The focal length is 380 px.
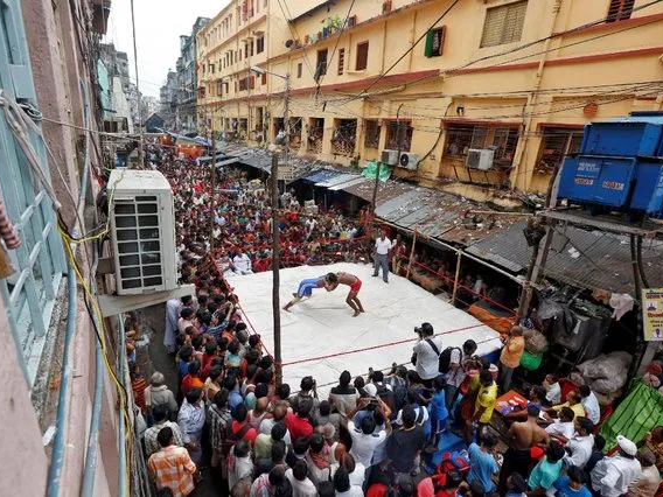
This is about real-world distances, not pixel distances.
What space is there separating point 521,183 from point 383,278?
5.45 m

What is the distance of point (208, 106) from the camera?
163ft

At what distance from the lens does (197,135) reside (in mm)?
51248

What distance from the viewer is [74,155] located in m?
4.35

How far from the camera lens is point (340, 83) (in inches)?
787

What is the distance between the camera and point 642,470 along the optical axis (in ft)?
15.5

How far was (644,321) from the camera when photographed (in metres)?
6.35

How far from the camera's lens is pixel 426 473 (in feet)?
19.3

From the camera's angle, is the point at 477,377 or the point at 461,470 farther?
the point at 477,377

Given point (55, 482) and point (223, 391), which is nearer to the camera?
point (55, 482)

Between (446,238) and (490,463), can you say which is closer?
(490,463)

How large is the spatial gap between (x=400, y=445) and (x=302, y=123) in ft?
74.3

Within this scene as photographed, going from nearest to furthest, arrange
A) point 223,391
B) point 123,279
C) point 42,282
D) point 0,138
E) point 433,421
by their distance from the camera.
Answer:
point 0,138
point 42,282
point 123,279
point 223,391
point 433,421

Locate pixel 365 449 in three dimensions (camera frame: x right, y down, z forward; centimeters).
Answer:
(42, 244, 462)

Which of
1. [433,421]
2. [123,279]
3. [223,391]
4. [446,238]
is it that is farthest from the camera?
[446,238]

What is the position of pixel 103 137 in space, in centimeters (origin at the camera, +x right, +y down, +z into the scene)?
(-811, -398, 1381)

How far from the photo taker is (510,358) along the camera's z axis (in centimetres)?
685

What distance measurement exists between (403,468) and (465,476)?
3.02 feet

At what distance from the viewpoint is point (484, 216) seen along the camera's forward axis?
11562 millimetres

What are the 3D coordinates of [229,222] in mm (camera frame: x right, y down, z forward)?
(-4237, -1099, 16020)

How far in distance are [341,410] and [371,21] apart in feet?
56.7

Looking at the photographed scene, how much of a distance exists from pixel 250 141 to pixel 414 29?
22.4m

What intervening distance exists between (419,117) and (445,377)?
1181 centimetres
